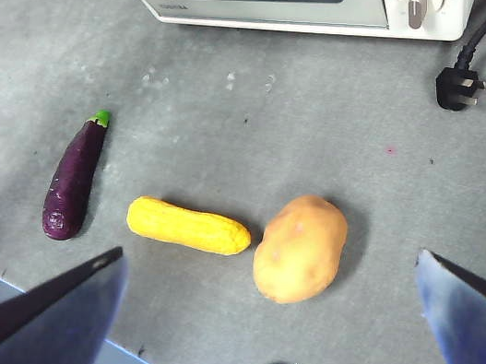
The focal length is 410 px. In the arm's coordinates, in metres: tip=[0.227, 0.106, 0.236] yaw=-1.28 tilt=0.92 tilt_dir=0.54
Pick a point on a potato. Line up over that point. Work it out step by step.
Potato: at (297, 256)
Going straight down, the gripper lands at: (359, 349)
Gap right in the image: about -0.033 m
Gap up in the image: about 0.058 m
Image right, in the arm's axes = (cos(yaw), sin(yaw)) = (cos(-1.28), sin(-1.28)) = (0.287, -0.958)
Image up, in the arm's axes = (-sin(yaw), cos(yaw)) = (0.958, 0.287)
Move = gap right * image right + gap up * image up = -0.033 * (0.287, -0.958) + 0.058 * (0.958, 0.287) = (0.046, 0.048) m
New position = tip + move = (0.227, 0.106) + (0.046, 0.048) = (0.273, 0.154) m
Distance to move = sqrt(0.046^2 + 0.048^2) = 0.066 m
Lined up before moving (within 0.02 m)? 0.066 >= 0.02, so no
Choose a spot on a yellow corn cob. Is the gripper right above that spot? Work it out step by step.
Yellow corn cob: at (156, 219)
Going straight down, the gripper lands at: (359, 349)
Gap right in the image: about -0.174 m
Gap up in the image: about 0.114 m
Image right, in the arm's axes = (cos(yaw), sin(yaw)) = (cos(-1.28), sin(-1.28)) = (0.287, -0.958)
Image up, in the arm's axes = (-sin(yaw), cos(yaw)) = (0.958, 0.287)
Move = gap right * image right + gap up * image up = -0.174 * (0.287, -0.958) + 0.114 * (0.958, 0.287) = (0.059, 0.199) m
New position = tip + move = (0.227, 0.106) + (0.059, 0.199) = (0.286, 0.305) m
Distance to move = sqrt(0.059^2 + 0.199^2) = 0.208 m
Lined up (within 0.02 m)? 0.208 >= 0.02, so no
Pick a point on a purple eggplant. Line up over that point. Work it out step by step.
Purple eggplant: at (67, 196)
Going straight down, the gripper lands at: (359, 349)
Gap right in the image: about -0.293 m
Gap up in the image: about 0.158 m
Image right, in the arm's axes = (cos(yaw), sin(yaw)) = (cos(-1.28), sin(-1.28)) = (0.287, -0.958)
Image up, in the arm's axes = (-sin(yaw), cos(yaw)) = (0.958, 0.287)
Move = gap right * image right + gap up * image up = -0.293 * (0.287, -0.958) + 0.158 * (0.958, 0.287) = (0.067, 0.326) m
New position = tip + move = (0.227, 0.106) + (0.067, 0.326) = (0.294, 0.432) m
Distance to move = sqrt(0.067^2 + 0.326^2) = 0.333 m
Lined up before moving (within 0.02 m)? 0.333 >= 0.02, so no
